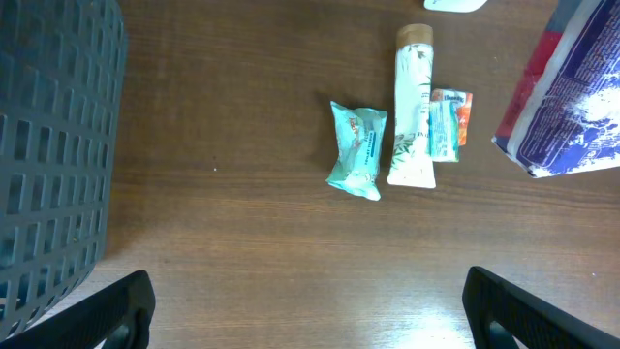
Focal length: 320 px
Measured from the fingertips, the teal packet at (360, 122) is 32 cm away.
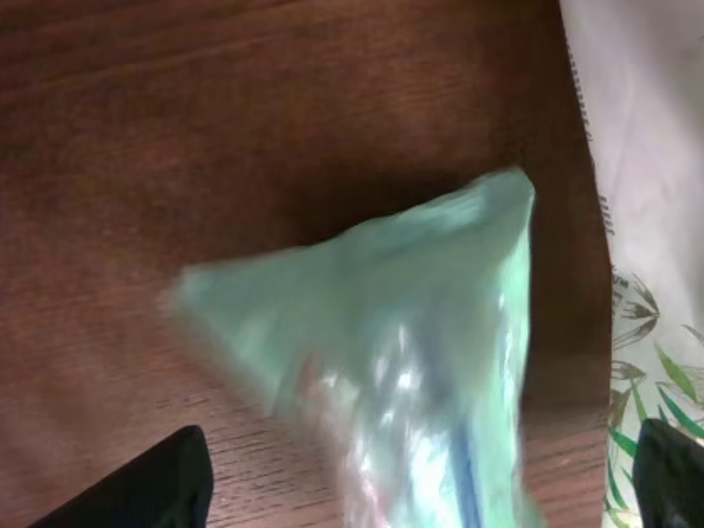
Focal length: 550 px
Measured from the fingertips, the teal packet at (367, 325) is 3 cm away.
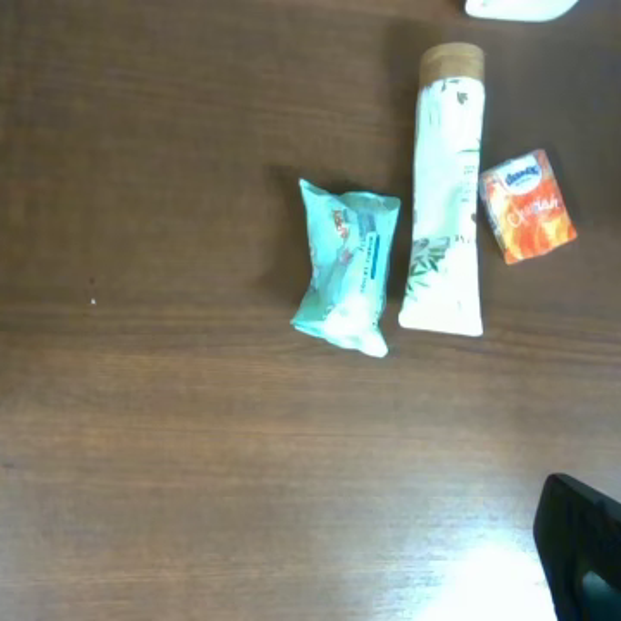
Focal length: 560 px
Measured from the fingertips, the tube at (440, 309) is 33 cm away.
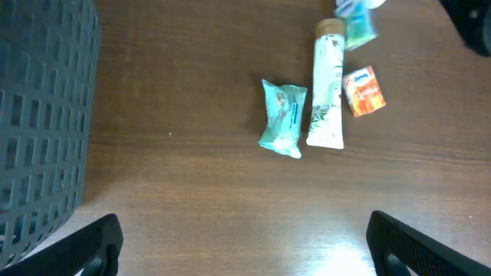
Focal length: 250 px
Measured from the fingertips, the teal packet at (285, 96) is 32 cm away.
